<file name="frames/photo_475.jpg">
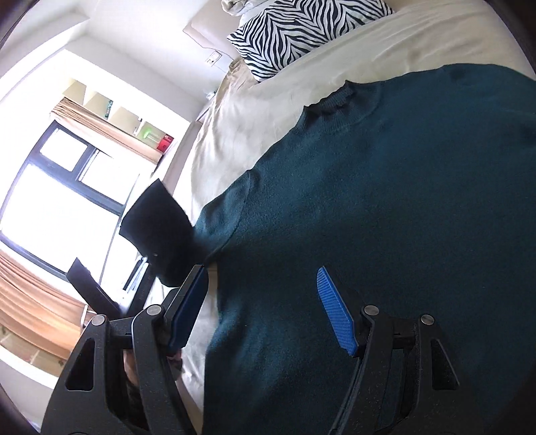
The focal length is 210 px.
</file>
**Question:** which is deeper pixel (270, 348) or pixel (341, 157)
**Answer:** Pixel (341, 157).

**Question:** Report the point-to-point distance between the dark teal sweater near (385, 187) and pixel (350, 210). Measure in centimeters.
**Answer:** 5.0 cm.

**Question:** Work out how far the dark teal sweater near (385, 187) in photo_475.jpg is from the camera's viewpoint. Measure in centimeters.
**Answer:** 19.7 cm.

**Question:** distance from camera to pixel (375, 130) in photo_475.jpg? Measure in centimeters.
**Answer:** 22.6 cm.

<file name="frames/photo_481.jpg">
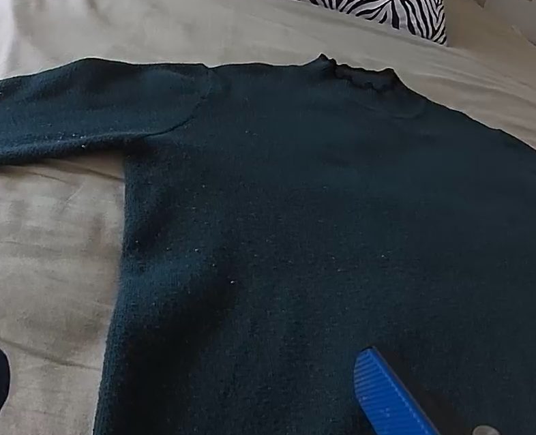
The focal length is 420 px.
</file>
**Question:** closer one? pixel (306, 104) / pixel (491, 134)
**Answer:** Pixel (306, 104).

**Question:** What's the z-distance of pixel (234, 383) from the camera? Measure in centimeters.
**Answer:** 20.6 cm.

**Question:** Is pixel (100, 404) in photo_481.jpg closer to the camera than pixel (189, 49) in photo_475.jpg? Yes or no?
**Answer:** Yes.

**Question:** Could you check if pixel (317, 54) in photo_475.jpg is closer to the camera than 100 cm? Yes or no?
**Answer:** Yes.

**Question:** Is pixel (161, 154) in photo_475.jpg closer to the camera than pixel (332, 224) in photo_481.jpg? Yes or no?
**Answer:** No.

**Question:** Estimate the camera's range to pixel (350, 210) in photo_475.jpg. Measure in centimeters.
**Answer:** 22.3 cm.

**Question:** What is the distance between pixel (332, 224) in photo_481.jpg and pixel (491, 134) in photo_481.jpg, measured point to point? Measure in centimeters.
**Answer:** 35.0 cm.

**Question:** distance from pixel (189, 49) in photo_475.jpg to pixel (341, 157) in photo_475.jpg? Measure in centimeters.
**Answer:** 211.7 cm.

